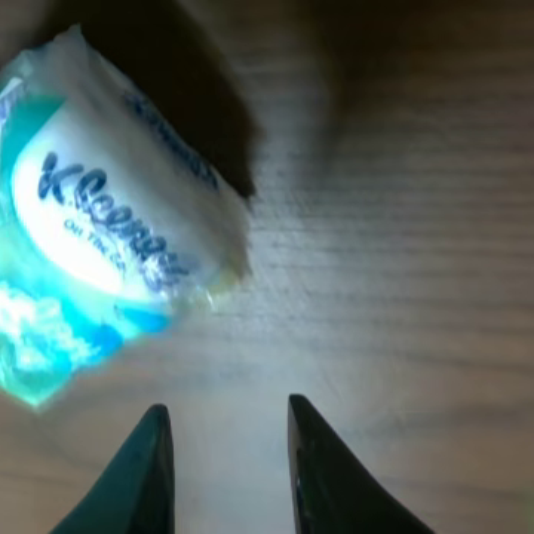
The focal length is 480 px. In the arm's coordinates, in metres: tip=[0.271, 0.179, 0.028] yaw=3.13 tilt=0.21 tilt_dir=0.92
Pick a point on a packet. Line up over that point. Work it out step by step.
Packet: at (66, 236)
Where the gripper would land: (234, 310)
Offset right in the image: about -0.024 m
Offset up in the image: about 0.044 m
Image right, in the arm's axes = (cos(yaw), sin(yaw)) = (cos(3.13), sin(3.13)) = (-1.000, 0.012)
Image up, in the arm's axes = (-sin(yaw), cos(yaw)) = (-0.012, -1.000)
Move = offset right * image right + offset up * image up = -0.024 * (-1.000, 0.012) + 0.044 * (-0.012, -1.000) = (0.023, -0.044) m
New position = tip + move = (0.271, 0.179) + (0.023, -0.044) = (0.294, 0.135) m
Length of the move = sqrt(0.023^2 + (-0.044)^2) = 0.050 m
Lined up already (within 0.02 m)? 0.050 >= 0.02, so no
